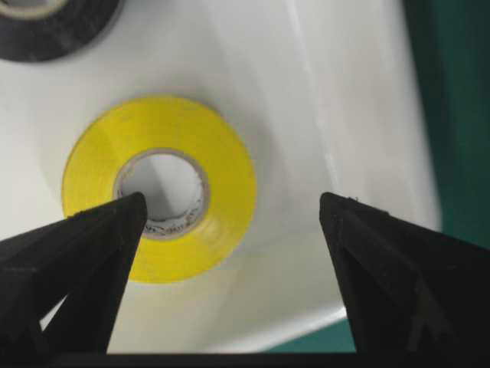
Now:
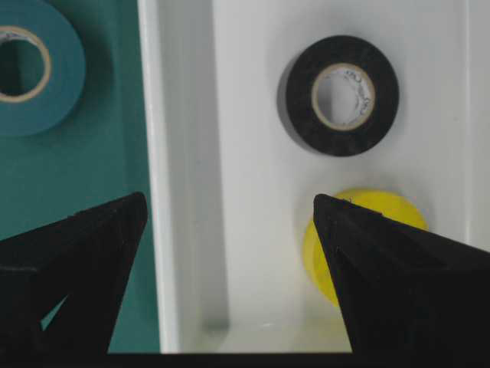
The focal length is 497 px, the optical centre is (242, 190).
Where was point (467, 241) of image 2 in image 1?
[325, 132]
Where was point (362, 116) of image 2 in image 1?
out of view
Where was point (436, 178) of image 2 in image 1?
[251, 52]
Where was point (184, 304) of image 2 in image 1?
out of view
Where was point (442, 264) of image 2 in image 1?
on the gripper
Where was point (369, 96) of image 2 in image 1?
out of view
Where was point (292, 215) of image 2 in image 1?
[40, 165]
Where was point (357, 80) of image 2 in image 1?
out of view
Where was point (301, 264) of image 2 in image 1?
hidden
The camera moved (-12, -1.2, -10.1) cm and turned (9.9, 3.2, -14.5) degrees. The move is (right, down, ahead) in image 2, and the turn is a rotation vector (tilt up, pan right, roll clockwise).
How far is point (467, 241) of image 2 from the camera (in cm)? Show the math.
Match in image 1: (325, 132)
Lens distortion: small
Corrected for the turn = (325, 132) rotated by (-9.9, -3.2, 14.5) degrees = (298, 236)
Shift in x = 298 - 467 = -169 px
Pixels from centre = 298 - 242 = 56 px
Depth = (focal length · move right - pixels from centre · move ahead) / shift = (497 · (-12) - 56 · (-10.1)) / (-169) = (-5964 - (-565.6)) / (-169) = -5398.4 / (-169) = 31.9 cm
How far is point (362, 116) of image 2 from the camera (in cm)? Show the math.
Match in image 1: out of view, so can't triangulate
Estimated depth ≈ 27.6 cm
